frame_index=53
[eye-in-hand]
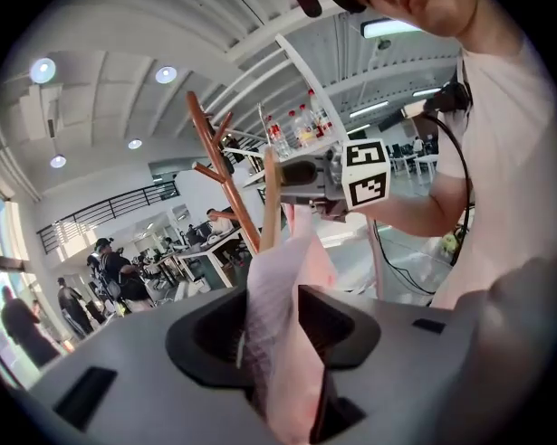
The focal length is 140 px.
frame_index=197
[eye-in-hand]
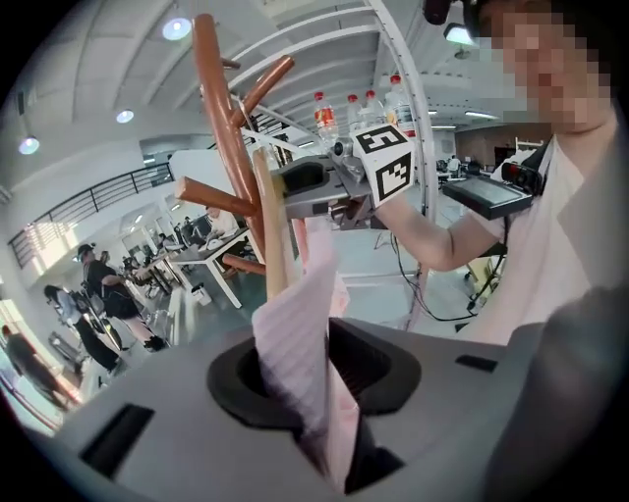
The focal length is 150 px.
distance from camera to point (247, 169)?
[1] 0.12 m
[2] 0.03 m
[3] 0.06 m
1
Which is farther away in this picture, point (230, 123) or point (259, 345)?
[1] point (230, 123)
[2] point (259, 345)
1
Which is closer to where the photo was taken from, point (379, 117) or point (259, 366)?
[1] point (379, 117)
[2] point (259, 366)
2
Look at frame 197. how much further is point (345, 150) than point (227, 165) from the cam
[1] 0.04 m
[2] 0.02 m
2
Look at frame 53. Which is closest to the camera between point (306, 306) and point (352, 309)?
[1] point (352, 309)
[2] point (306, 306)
1
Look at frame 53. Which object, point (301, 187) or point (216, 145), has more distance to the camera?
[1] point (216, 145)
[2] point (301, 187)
1
